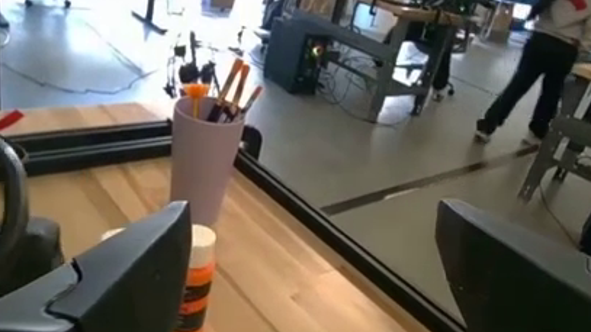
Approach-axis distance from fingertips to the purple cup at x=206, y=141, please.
35.4 centimetres

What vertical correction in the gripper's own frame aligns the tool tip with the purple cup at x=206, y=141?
11.1 centimetres down

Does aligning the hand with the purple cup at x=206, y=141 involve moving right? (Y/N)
N

